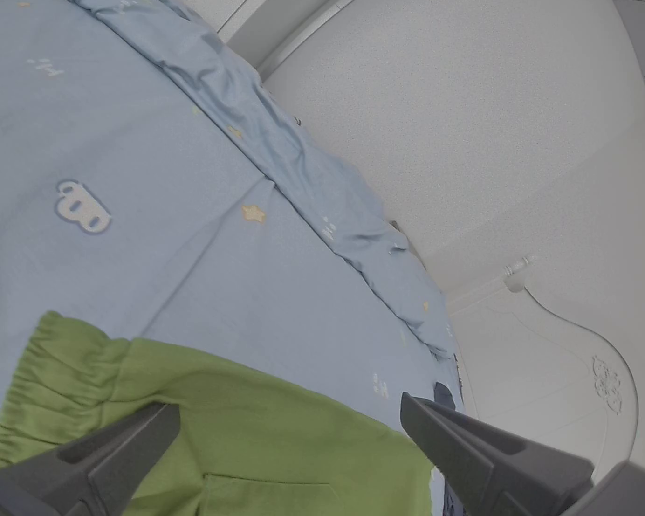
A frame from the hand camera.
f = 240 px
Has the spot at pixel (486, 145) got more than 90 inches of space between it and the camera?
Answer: no
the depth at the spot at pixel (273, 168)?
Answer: 15.5 inches
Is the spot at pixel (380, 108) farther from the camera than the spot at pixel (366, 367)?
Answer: yes
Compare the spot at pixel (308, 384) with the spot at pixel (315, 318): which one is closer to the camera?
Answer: the spot at pixel (308, 384)
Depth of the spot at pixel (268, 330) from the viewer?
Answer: 8.4 inches
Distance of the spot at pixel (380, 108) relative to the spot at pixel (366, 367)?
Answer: 52.6 inches
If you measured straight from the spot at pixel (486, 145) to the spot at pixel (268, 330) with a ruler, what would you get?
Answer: 64.9 inches
